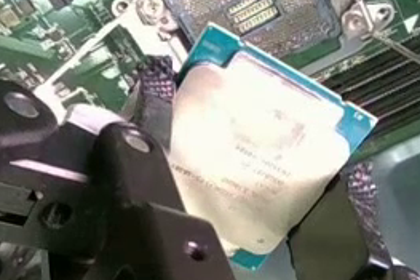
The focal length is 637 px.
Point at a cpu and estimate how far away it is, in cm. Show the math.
Position in the image: (260, 155)
Edge pixels: (172, 111), (318, 197)
Span in pixels = sqrt((318 - 172)^2 + (197 - 111)^2) = 169 px
Actual span ≈ 3.9 cm
Depth = focal length * actual span / span in pixels = 637 * 3.9 / 169 = 14.7 cm
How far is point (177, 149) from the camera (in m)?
0.141
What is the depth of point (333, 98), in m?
0.139
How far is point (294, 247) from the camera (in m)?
0.151
